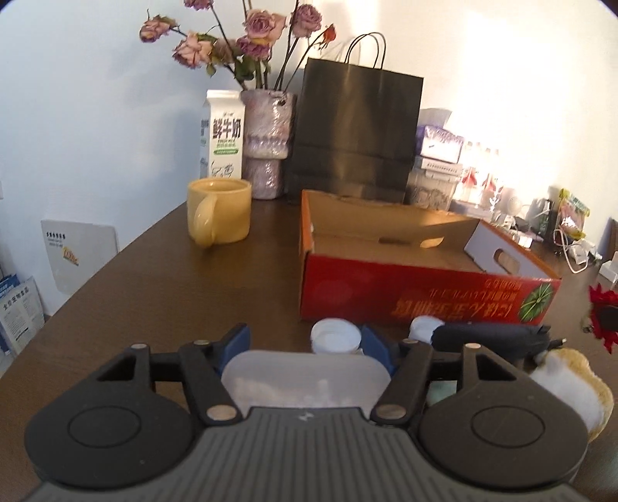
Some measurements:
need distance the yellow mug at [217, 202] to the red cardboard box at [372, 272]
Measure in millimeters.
230 mm

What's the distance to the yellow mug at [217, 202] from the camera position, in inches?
14.3 in

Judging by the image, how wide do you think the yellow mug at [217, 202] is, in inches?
3.6 in

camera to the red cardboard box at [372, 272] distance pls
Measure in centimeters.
23.9 cm

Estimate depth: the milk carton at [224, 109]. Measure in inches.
19.1 in

